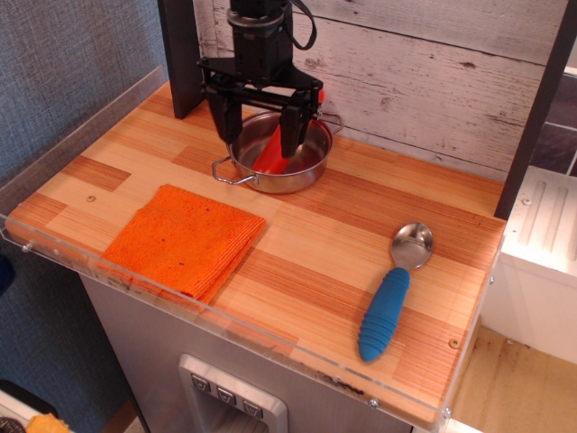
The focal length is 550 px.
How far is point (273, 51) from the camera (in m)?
0.397
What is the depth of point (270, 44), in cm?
38.9
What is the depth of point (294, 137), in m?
0.422
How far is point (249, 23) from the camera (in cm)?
37.2
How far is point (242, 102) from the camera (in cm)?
43.3
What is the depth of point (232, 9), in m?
0.376
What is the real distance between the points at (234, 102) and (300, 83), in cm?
6.3
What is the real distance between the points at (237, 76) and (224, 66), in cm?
1.9
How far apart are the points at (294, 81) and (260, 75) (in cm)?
2.6
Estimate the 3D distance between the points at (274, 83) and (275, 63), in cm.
1.6
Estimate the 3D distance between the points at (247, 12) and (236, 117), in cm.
10.5
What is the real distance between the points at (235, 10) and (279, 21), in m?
0.031
